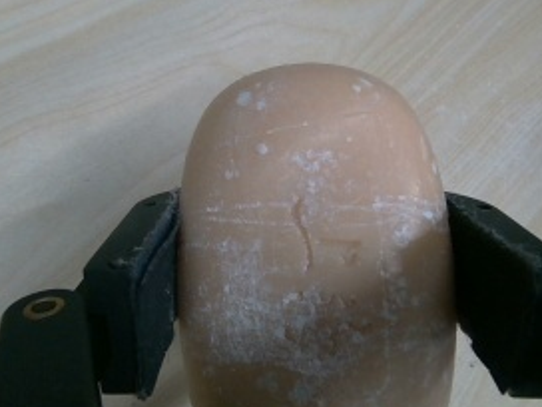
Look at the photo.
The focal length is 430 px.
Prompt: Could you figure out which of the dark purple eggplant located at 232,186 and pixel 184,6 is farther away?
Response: Dark purple eggplant not found.

